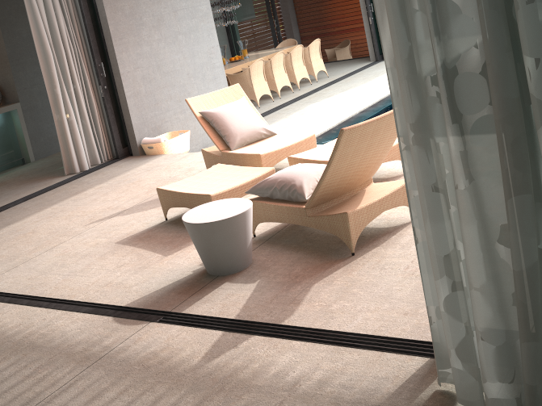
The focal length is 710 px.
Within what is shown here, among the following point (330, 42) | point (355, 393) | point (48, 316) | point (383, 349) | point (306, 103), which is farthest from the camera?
point (330, 42)

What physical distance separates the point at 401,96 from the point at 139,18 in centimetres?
734

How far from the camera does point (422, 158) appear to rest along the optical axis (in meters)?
2.57

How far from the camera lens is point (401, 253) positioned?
4456 millimetres

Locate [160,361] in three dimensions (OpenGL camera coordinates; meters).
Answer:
(-0.56, -0.79, -3.71)

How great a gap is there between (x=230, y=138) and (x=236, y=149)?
0.13 m

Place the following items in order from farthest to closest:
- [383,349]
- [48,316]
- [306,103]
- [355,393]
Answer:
[306,103], [48,316], [383,349], [355,393]

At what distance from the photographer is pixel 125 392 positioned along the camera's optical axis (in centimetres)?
347

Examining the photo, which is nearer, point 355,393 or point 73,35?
point 355,393

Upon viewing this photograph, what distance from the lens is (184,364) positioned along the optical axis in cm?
362

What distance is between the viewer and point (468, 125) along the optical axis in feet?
8.30

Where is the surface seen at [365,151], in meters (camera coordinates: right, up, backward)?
(0.60, 0.33, -4.61)

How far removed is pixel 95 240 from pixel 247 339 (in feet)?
8.75

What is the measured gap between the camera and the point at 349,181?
15.8 ft

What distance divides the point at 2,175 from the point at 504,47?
28.8 feet

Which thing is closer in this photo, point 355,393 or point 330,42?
point 355,393

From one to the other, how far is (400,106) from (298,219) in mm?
2224

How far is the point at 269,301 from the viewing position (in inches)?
165

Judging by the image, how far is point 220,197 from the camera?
18.3 feet

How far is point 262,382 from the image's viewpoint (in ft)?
10.9

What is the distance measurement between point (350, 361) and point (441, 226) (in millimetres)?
979

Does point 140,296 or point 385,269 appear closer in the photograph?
point 385,269

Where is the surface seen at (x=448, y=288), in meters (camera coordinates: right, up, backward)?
(0.65, -0.31, -2.72)
